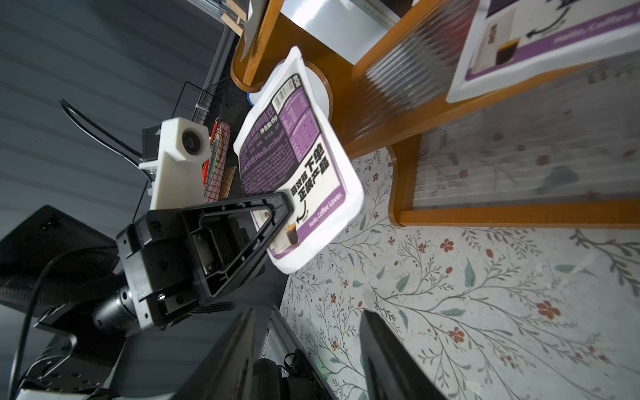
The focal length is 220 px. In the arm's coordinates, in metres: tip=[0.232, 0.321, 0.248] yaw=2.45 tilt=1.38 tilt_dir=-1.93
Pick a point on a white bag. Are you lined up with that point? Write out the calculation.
White bag: pixel (287, 147)
Where the gripper would land if lowered vertically: (555, 367)
Error right in the picture ≈ 0.005 m (as if seen from straight overhead; perspective puts the point's pixel left of the landing spot)
Error up in the picture ≈ 0.093 m
Picture right, in the arm's axes = (cos(yaw), sin(yaw)) = (cos(2.45), sin(2.45)) = (-0.770, 0.638)
Picture up, in the arm's axes = (-sin(yaw), cos(yaw)) = (-0.638, -0.770)
Move = error right * picture right + error up * picture up = 0.005 * (-0.770, 0.638) + 0.093 * (-0.638, -0.770) = (-0.063, -0.068) m
Target = tip + move = (0.232, 0.321) + (-0.063, -0.068) = (0.169, 0.253) m
Length of the move = sqrt((-0.063)^2 + (-0.068)^2) = 0.093 m
Lined up (within 0.02 m)? 0.093 >= 0.02, so no
